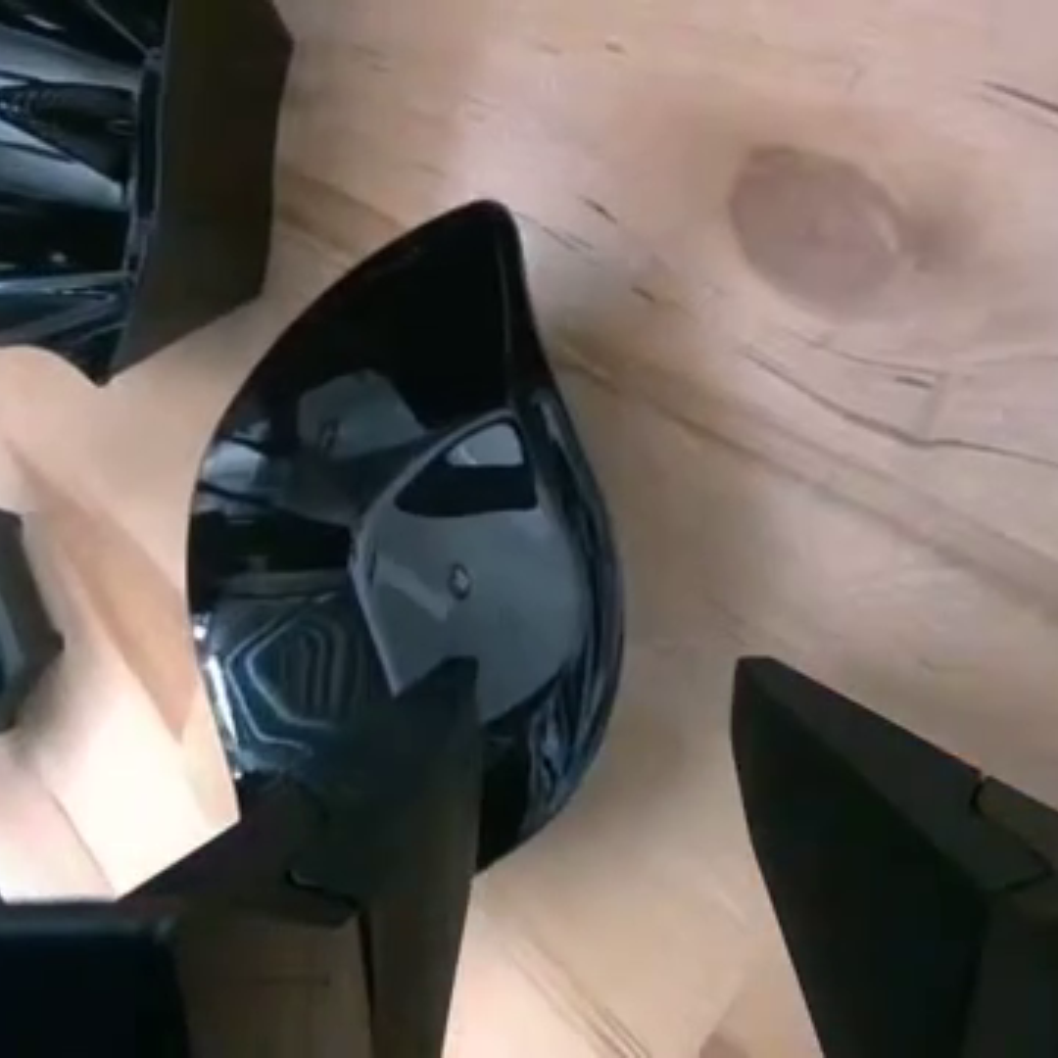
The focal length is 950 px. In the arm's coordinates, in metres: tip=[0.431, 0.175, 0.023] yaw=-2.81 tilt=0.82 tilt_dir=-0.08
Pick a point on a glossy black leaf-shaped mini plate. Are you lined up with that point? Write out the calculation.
Glossy black leaf-shaped mini plate: at (404, 548)
Where the gripper would land if lowered vertically: (621, 690)
Gap right in the picture ~ -0.031 m
Gap up in the picture ~ 0.015 m
Picture right, in the arm's axes = (cos(yaw), sin(yaw)) = (cos(-2.81), sin(-2.81)) = (-0.946, -0.326)
Picture up, in the arm's axes = (-sin(yaw), cos(yaw)) = (0.326, -0.946)
Move = gap right * picture right + gap up * picture up = -0.031 * (-0.946, -0.326) + 0.015 * (0.326, -0.946) = (0.034, -0.004) m
New position = tip + move = (0.431, 0.175) + (0.034, -0.004) = (0.465, 0.171) m
Distance to move = sqrt(0.034**2 + (-0.004)**2) = 0.034 m
Lined up (within 0.02 m)? 0.034 >= 0.02, so no
